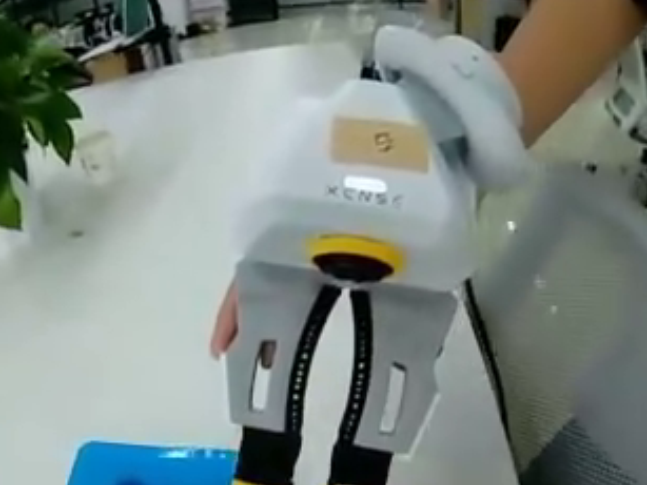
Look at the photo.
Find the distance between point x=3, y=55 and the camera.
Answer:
43.8 cm.
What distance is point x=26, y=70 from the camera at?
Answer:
44.1 cm.
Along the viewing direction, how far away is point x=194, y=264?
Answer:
48.9 cm.
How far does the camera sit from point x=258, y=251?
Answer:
13.1 cm.
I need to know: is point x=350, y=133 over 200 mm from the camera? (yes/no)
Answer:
No.
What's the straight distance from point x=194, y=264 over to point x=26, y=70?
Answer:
34.1 cm.
